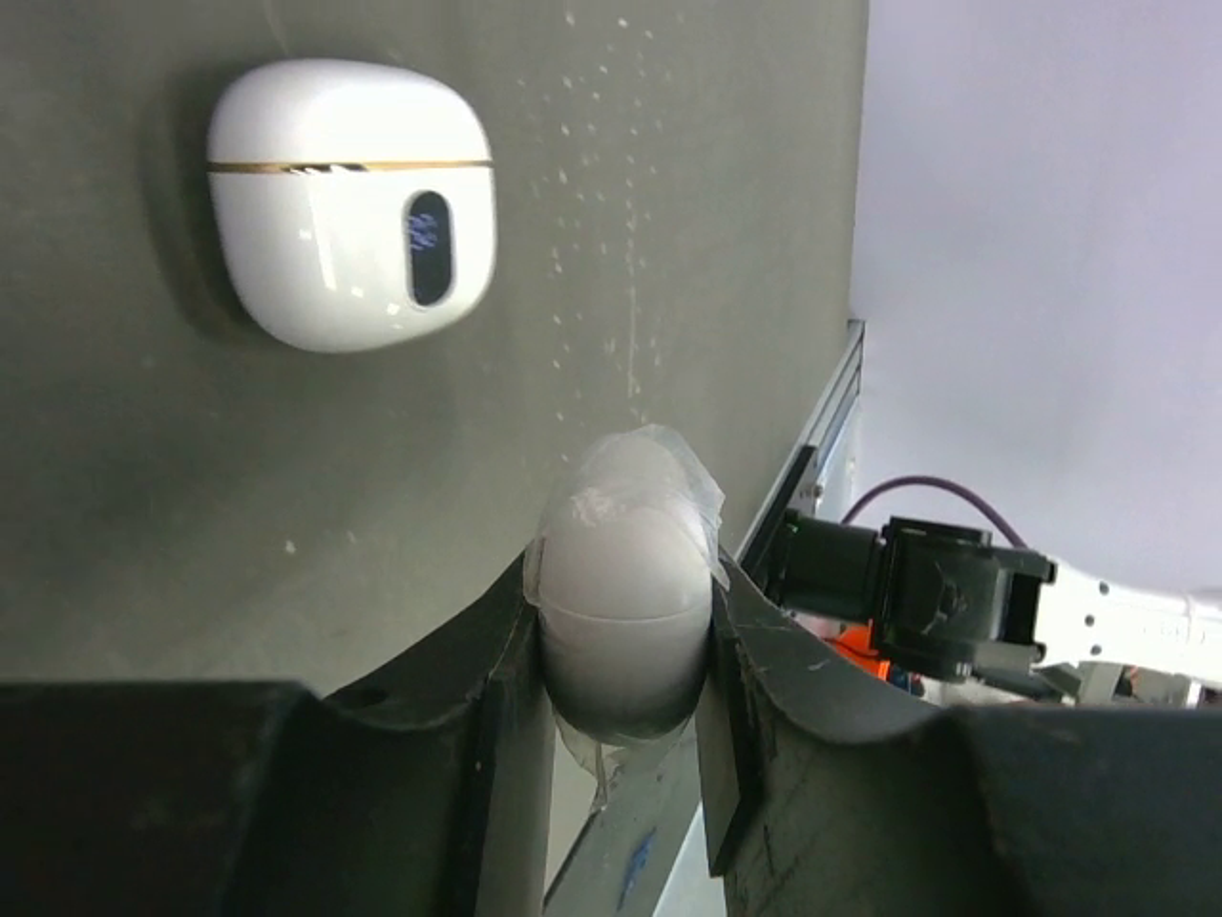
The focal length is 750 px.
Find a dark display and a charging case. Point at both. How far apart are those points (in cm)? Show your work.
Dark display: pixel (426, 220), depth ≈ 12.4 cm
Charging case: pixel (350, 170), depth ≈ 10.9 cm
Offset across the image ≈ 0.8 cm
Depth offset = 12.4 − 10.9 = 1.5 cm
Total distance = √(offset across the image² + depth offset²) = √(0.8² + 1.5²) = 1.7 cm
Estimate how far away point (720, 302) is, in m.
0.34
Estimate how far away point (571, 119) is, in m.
0.20
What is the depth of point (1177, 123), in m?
0.53
